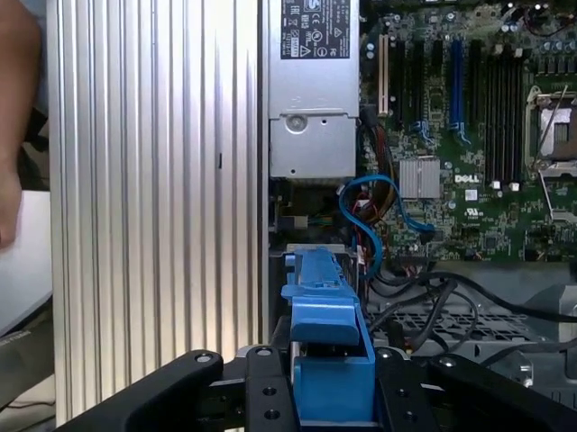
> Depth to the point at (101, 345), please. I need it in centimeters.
About 43.1 cm
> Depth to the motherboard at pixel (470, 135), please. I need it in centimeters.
About 39.4 cm
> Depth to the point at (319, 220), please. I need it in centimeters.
About 34.7 cm
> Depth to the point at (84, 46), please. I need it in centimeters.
About 42.8 cm
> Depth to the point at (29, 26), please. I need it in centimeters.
About 48.0 cm
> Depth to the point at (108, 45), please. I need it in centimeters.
About 42.7 cm
